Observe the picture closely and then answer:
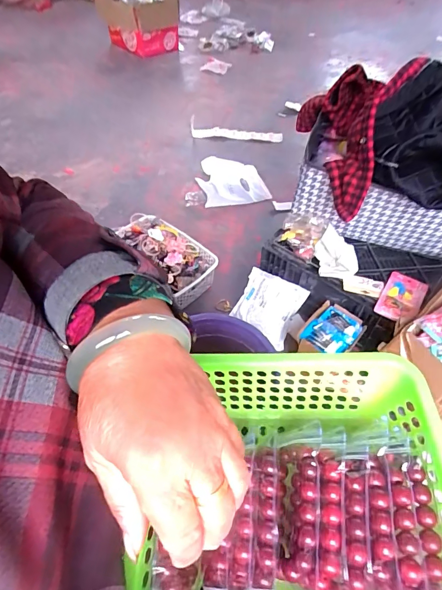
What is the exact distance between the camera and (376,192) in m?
0.757

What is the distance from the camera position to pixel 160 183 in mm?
1437

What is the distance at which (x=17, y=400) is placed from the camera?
0.668 feet

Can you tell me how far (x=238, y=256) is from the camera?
46.69 inches

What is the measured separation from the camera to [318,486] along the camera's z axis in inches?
11.04

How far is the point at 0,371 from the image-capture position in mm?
203

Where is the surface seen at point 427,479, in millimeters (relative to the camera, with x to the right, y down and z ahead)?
(156, 140, 280)

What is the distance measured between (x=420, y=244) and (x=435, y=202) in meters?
0.191

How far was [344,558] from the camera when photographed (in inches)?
9.94

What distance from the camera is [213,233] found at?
1.254m

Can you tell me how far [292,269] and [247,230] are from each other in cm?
42.0

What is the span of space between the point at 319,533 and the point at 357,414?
12.7 centimetres

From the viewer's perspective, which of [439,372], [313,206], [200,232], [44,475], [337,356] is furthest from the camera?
[200,232]

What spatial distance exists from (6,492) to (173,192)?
133.6 cm

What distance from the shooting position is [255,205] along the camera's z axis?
4.243ft

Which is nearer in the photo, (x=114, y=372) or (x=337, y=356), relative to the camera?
(x=114, y=372)

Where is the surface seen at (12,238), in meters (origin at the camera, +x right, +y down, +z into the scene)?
(-0.158, -0.043, 0.280)

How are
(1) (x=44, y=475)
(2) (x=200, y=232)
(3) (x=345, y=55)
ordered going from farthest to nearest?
(3) (x=345, y=55) > (2) (x=200, y=232) > (1) (x=44, y=475)

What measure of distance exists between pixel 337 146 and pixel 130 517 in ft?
3.070

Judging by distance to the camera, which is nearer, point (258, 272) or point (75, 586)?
point (75, 586)

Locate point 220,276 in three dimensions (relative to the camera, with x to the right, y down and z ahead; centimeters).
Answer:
(-0.1, -5.5, 108.1)

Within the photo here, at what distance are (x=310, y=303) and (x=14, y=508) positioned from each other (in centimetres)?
82.8

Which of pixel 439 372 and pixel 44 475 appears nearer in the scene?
pixel 44 475
